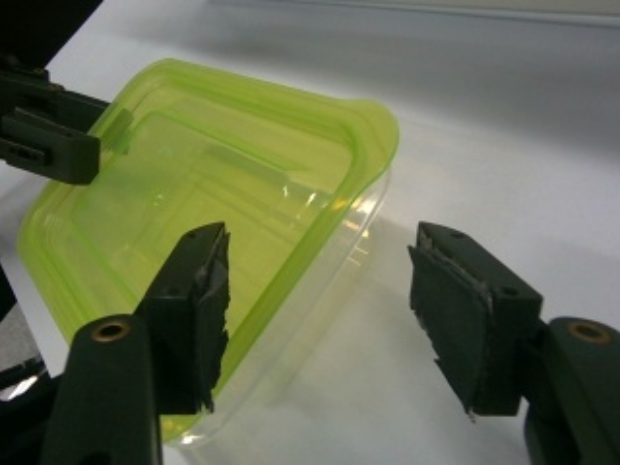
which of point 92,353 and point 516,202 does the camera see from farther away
point 516,202
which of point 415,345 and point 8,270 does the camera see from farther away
point 8,270
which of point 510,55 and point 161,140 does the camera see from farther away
point 161,140
